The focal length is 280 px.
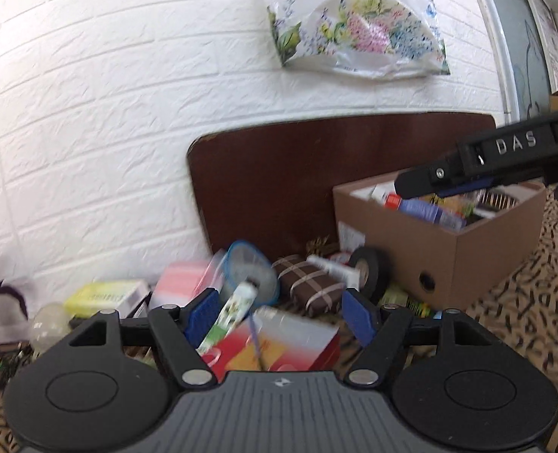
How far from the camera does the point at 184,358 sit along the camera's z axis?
0.221ft

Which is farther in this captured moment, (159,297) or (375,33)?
(375,33)

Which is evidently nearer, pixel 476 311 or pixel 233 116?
pixel 476 311

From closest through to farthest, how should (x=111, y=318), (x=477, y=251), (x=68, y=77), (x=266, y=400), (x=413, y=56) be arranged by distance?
(x=266, y=400), (x=111, y=318), (x=477, y=251), (x=68, y=77), (x=413, y=56)

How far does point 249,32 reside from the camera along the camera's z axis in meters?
0.385

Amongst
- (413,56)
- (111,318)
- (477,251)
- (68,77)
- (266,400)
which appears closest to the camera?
(266,400)

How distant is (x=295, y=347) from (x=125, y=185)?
0.321 meters

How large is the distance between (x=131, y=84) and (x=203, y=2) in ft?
0.594

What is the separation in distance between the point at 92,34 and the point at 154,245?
0.359 metres

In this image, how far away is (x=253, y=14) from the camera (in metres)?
0.378

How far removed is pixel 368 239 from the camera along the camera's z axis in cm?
40.2

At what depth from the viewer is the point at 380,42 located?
0.428 meters

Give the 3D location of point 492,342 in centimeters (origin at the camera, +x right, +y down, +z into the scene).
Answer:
(6.5, 3.6, 6.3)

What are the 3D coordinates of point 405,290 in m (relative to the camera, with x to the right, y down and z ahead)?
(0.164, 0.084, 0.337)

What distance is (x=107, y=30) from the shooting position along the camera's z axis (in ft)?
0.972

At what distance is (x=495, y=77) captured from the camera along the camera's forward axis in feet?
2.255

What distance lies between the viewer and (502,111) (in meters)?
0.728

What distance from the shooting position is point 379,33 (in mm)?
423

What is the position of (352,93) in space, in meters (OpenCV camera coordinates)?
(0.138, -0.251, 0.481)

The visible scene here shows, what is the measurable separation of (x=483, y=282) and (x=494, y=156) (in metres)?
0.252

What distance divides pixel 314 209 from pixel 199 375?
0.425m

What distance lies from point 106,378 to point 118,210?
15.05 inches
